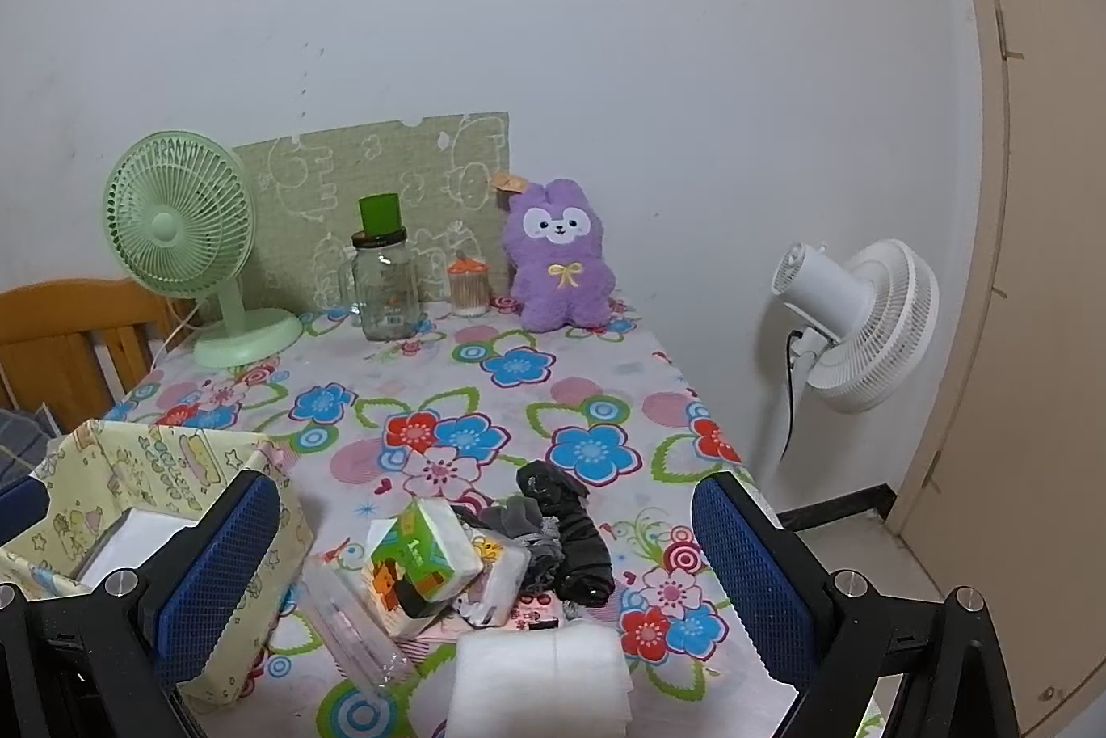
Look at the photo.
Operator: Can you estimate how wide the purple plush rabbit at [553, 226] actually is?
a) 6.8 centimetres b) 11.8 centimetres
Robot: b)
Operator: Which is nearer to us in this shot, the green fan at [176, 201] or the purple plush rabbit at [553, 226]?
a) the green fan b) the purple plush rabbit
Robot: a)
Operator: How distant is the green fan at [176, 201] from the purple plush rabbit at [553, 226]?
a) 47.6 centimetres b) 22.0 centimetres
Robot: a)
